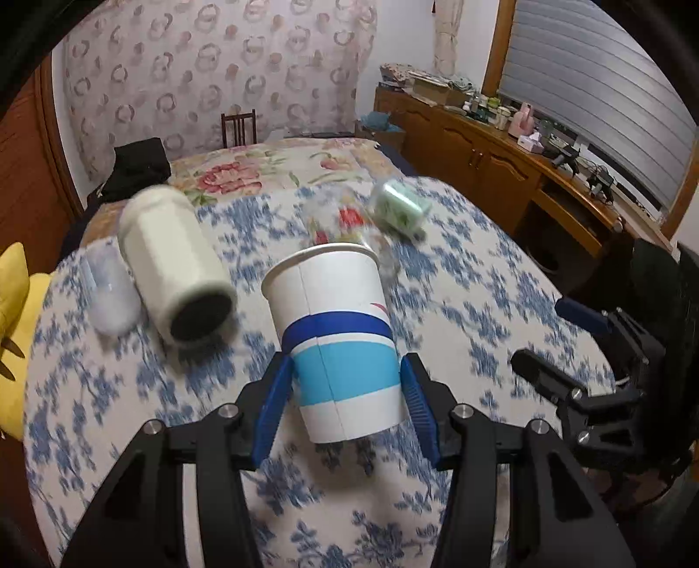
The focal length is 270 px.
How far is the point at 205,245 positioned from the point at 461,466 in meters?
0.212

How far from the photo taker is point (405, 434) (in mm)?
168

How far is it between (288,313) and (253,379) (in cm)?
10.0

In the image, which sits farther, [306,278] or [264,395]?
[306,278]

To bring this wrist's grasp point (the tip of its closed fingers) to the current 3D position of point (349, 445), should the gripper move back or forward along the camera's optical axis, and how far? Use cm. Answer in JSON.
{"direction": "forward", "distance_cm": 3.0}

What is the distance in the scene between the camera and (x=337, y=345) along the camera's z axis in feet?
0.346

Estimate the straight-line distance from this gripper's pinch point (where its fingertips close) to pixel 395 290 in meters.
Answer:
0.137

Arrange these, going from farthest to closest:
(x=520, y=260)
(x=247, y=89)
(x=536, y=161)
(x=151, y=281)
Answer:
1. (x=247, y=89)
2. (x=536, y=161)
3. (x=520, y=260)
4. (x=151, y=281)

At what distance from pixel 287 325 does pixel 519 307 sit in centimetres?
26.5

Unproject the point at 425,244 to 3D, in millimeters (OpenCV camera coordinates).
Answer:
(93, -55, 309)

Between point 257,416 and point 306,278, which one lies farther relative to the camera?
point 306,278

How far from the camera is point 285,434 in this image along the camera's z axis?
6.29 inches

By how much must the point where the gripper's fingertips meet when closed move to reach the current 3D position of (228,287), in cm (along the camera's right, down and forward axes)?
(-8.4, -3.7, 4.6)

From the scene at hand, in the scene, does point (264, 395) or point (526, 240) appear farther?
point (526, 240)

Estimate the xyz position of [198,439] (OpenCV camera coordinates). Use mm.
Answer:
(-41, 40, 56)

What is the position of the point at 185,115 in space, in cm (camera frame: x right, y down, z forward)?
(-110.2, -118.7, 128.3)

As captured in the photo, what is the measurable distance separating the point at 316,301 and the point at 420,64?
2412mm

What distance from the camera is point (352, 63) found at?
1.451 m

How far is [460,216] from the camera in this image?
0.367m

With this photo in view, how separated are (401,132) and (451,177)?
522 mm

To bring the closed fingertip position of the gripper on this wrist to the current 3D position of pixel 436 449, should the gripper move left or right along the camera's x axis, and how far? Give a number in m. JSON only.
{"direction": "right", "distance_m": 0.025}

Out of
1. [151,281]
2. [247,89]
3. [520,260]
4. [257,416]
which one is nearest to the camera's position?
[257,416]

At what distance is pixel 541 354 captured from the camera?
8.70 inches

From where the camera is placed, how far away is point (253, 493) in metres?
0.128

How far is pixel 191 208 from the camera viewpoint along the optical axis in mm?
215

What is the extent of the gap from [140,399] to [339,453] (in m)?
0.160

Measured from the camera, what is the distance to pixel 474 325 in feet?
0.780
